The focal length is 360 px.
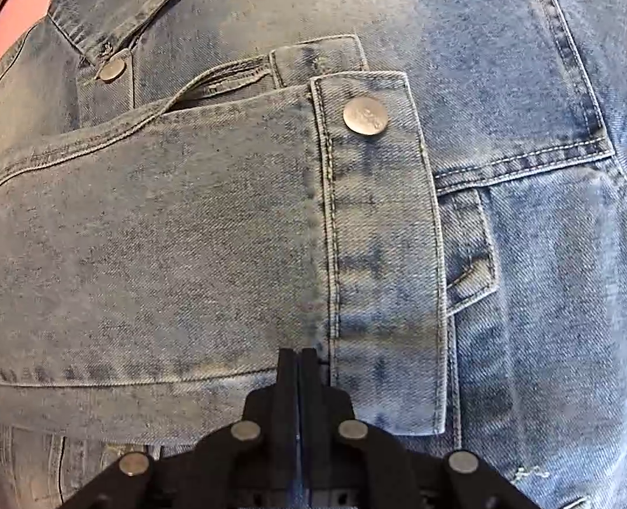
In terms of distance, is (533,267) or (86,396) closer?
(533,267)

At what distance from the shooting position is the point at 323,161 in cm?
12.8

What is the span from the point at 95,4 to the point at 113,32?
0.180 feet

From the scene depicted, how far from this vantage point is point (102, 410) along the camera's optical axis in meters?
0.132

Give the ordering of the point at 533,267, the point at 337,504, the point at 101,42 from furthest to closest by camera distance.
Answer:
the point at 101,42
the point at 533,267
the point at 337,504

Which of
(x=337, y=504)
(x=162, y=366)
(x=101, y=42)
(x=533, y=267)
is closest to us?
(x=337, y=504)

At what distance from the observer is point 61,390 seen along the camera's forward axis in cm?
13.9

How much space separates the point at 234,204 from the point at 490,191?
0.308ft

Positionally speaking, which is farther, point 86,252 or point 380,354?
point 86,252

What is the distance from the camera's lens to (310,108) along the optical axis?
0.437ft

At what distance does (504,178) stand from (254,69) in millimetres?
113

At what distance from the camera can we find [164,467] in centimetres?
6.6

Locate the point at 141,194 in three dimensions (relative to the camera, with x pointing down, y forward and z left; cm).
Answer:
(-2.7, 14.2, 7.5)

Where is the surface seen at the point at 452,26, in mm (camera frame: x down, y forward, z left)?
(-100, 125, -62)

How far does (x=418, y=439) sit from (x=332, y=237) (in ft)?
0.249

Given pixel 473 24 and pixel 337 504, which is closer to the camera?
pixel 337 504

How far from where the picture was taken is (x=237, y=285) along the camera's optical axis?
0.127 meters

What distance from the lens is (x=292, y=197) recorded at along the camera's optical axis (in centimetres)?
12.9

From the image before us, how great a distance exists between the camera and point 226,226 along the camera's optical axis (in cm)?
13.2

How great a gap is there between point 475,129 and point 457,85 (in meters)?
0.020

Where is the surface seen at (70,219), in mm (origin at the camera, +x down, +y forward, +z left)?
(-18, 149, 121)

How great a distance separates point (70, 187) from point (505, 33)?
0.729 feet

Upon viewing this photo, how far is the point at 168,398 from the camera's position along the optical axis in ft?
0.416
